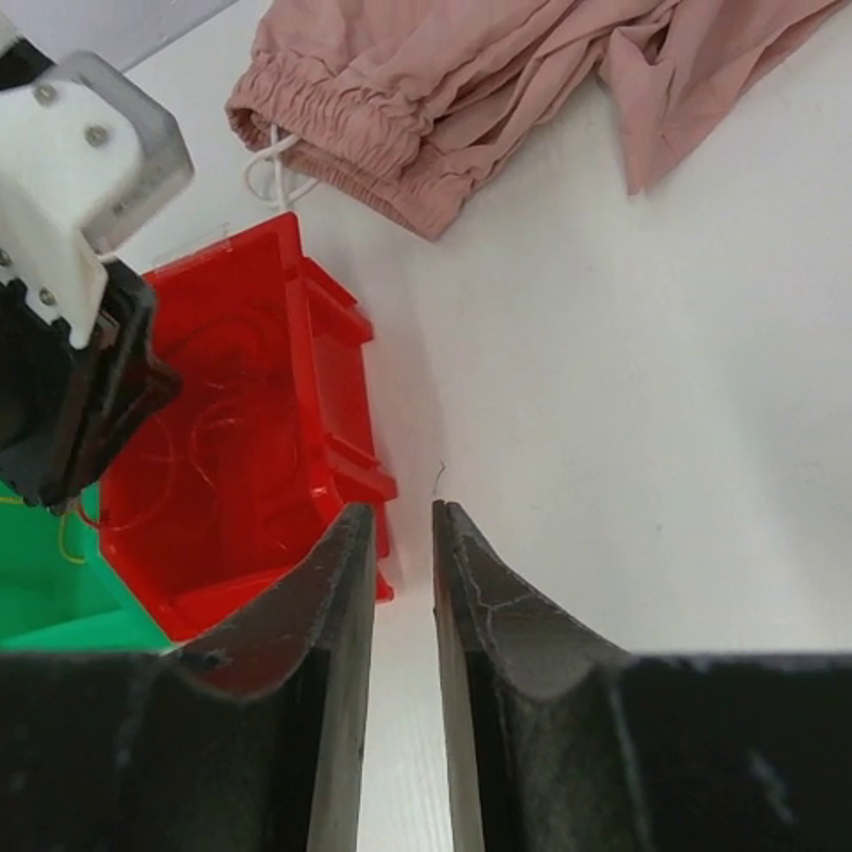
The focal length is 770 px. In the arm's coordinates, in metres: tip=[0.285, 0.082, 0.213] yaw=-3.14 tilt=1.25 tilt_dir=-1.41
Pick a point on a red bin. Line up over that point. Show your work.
Red bin: pixel (236, 474)
Where the gripper would land: (614, 608)
Offset right in the image: about -0.197 m
Offset up in the image: about 0.079 m
Image right, in the arm's axes = (cos(yaw), sin(yaw)) = (cos(-3.14), sin(-3.14)) = (-1.000, -0.002)
Image up, in the arm's axes = (-sin(yaw), cos(yaw)) = (0.002, -1.000)
Move = offset right * image right + offset up * image up = -0.197 * (-1.000, -0.002) + 0.079 * (0.002, -1.000) = (0.197, -0.079) m
Goal = tip + move = (0.285, 0.082) + (0.197, -0.079) = (0.482, 0.003) m
Length of the move = sqrt(0.197^2 + (-0.079)^2) = 0.212 m
Lined up before moving (within 0.02 m)? 0.212 >= 0.02, so no
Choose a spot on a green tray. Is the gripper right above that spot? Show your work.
Green tray: pixel (27, 593)
Where the gripper would land: (614, 608)
Offset right in the image: about -0.324 m
Offset up in the image: about 0.019 m
Image right, in the arm's axes = (cos(yaw), sin(yaw)) = (cos(-3.14), sin(-3.14)) = (-1.000, -0.002)
Image up, in the arm's axes = (-sin(yaw), cos(yaw)) = (0.002, -1.000)
Move = offset right * image right + offset up * image up = -0.324 * (-1.000, -0.002) + 0.019 * (0.002, -1.000) = (0.324, -0.018) m
Goal = tip + move = (0.285, 0.082) + (0.324, -0.018) = (0.609, 0.064) m
Length of the move = sqrt(0.324^2 + (-0.018)^2) = 0.324 m
Lined up (within 0.02 m)? 0.324 >= 0.02, so no
